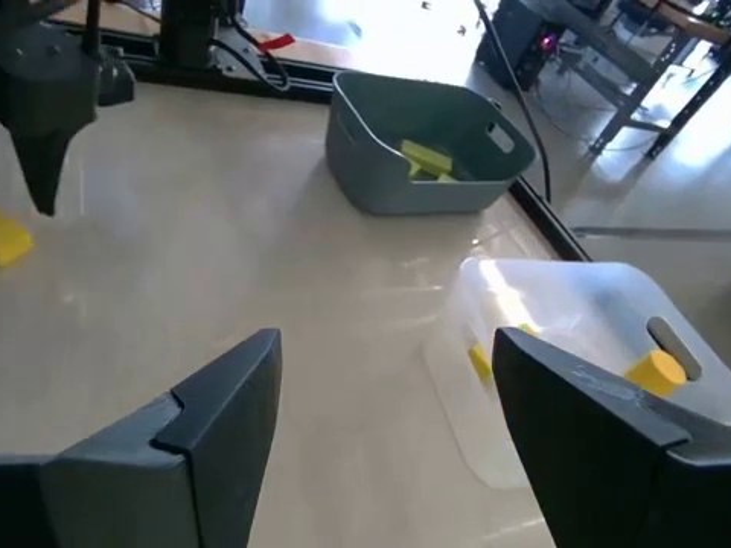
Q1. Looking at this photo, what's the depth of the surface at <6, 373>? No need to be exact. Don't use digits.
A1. Twenty-six centimetres.

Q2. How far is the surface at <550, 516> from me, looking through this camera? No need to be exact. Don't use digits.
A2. Nine centimetres.

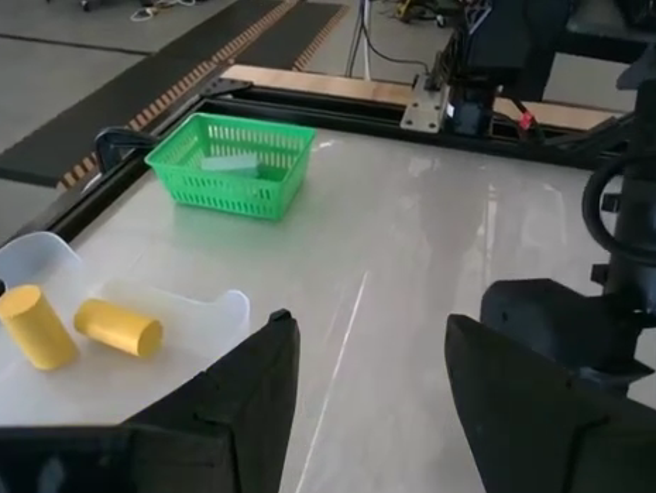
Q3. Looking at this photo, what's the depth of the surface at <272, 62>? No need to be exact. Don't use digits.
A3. Three hundred seven centimetres.

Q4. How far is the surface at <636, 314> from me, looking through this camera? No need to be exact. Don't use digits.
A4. Twenty-two centimetres.

